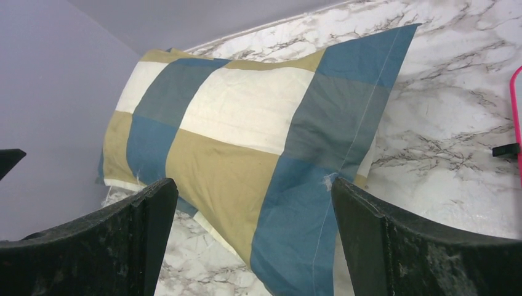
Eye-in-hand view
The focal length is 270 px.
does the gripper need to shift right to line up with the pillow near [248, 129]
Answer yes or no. no
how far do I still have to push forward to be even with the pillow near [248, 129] The pillow near [248, 129] lies ahead of the gripper tips, along the gripper axis, by 180 mm.
